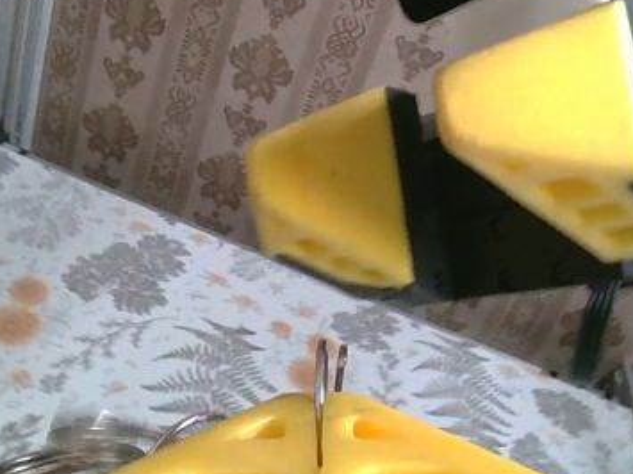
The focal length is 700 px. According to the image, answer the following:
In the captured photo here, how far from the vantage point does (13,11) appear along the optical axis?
0.692m

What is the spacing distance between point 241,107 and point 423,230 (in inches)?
21.46

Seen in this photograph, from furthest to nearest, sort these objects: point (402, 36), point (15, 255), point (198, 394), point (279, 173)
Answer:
point (402, 36), point (15, 255), point (198, 394), point (279, 173)

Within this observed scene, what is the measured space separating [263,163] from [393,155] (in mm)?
49

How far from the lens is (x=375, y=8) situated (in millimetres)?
639

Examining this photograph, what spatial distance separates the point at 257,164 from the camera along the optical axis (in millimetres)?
159

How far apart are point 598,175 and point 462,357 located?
576mm

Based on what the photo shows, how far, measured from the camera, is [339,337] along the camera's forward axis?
64.3 centimetres

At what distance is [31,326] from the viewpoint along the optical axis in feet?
1.748

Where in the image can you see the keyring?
[323, 373]

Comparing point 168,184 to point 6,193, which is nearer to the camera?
point 6,193

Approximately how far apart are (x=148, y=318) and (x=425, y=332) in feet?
0.878

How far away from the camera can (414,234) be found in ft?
0.644

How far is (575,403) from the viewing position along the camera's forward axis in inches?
26.56

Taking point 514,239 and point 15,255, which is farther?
point 15,255

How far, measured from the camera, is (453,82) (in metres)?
0.120

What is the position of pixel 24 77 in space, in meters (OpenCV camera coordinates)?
(-0.320, -0.174, 0.739)

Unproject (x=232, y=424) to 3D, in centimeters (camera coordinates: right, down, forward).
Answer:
(-1.0, 2.2, 8.3)
